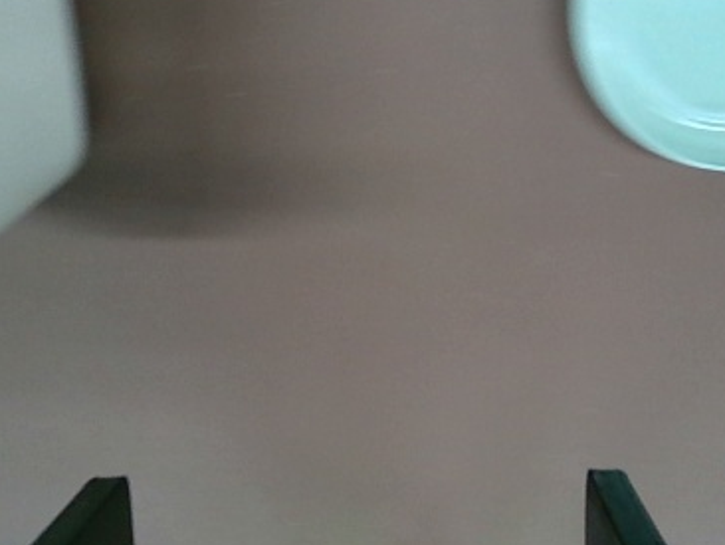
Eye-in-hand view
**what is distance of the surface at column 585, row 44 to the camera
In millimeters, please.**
~412 mm

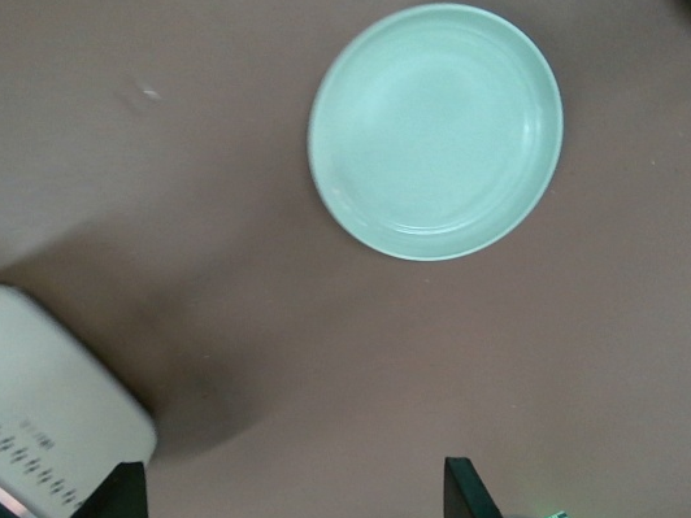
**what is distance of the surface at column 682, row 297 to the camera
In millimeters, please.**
~492 mm

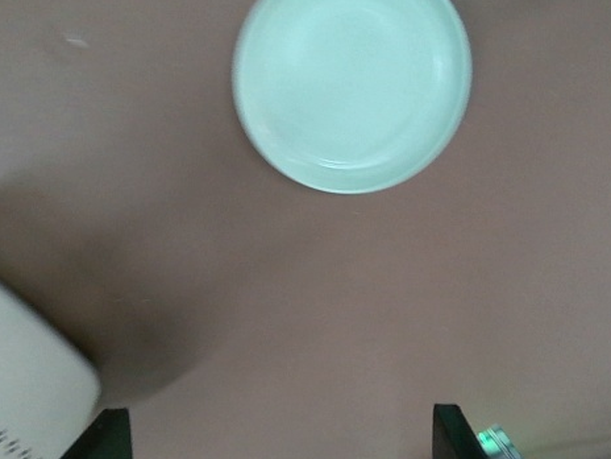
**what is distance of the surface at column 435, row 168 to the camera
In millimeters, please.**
~496 mm

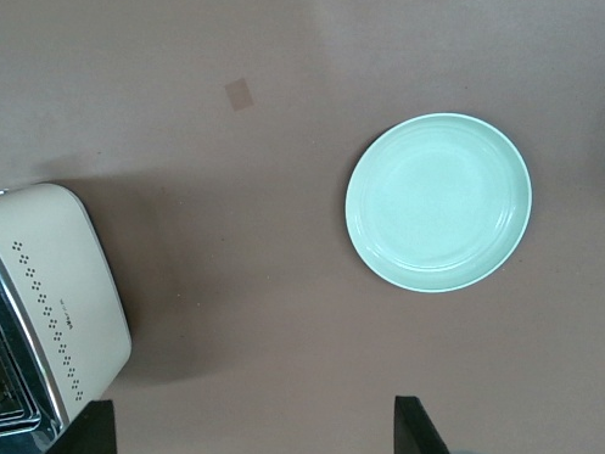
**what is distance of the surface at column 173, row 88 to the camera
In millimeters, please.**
~516 mm

